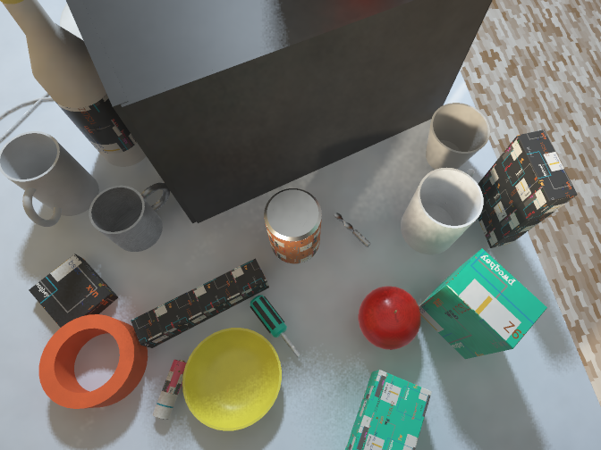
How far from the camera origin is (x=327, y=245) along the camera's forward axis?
650 millimetres

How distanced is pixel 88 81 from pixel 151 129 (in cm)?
16.0

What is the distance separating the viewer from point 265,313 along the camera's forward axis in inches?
23.27

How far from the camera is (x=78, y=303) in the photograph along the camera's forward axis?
0.600 m

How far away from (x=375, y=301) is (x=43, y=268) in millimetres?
472

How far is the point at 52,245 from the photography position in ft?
2.162

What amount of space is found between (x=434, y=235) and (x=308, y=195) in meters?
0.178

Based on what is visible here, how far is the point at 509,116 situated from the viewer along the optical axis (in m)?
1.499

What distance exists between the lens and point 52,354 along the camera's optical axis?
0.555 meters

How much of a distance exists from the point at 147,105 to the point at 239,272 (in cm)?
25.6

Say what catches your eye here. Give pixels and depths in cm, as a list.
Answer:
- mug [53, 186]: 59.8 cm
- bowl [232, 379]: 58.0 cm

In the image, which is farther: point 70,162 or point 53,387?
point 70,162

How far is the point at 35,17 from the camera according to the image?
0.469 m

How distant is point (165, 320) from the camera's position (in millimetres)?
569

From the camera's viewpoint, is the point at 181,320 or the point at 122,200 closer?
the point at 181,320

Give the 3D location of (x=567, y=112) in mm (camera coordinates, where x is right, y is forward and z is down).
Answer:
(987, 1503, -419)

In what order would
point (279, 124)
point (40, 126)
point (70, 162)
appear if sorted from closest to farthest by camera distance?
1. point (279, 124)
2. point (70, 162)
3. point (40, 126)

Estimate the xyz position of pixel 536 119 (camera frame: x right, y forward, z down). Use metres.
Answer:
(0.860, 1.493, -0.387)
